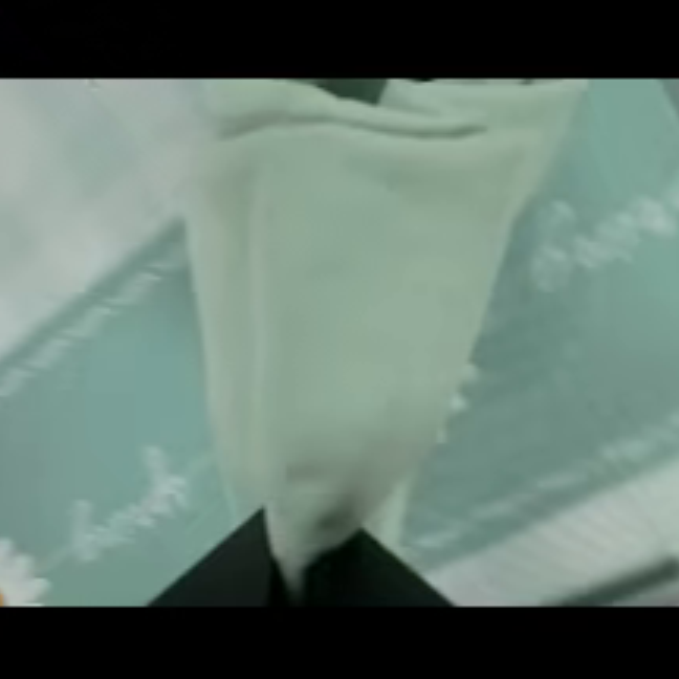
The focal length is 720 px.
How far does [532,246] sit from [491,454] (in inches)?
4.41

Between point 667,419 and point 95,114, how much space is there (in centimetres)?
35.0

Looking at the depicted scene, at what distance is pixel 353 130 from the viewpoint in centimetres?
37.3

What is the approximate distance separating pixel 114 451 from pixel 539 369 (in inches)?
10.25

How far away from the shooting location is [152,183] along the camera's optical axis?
408 mm

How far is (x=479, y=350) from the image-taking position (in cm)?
38.2

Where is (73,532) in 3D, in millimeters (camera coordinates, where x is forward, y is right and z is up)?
(466, -178, -129)

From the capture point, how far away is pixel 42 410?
17.81 inches

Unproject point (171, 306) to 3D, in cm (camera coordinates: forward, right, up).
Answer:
(41.9, -9.9, 1.9)

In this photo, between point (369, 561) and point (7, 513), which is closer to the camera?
point (369, 561)

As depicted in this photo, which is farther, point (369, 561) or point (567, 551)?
point (567, 551)

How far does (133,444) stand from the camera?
0.44 metres

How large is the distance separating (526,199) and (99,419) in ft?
0.92

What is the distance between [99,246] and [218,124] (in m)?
0.10

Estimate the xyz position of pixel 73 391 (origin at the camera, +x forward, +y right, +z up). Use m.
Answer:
(0.444, -0.168, -0.033)

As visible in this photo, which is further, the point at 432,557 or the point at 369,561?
the point at 432,557

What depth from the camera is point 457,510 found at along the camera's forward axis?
40.6 centimetres

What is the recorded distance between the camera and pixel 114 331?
430mm

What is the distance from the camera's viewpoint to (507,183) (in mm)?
366

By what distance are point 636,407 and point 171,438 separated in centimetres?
26.2

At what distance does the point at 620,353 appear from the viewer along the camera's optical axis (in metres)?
0.37
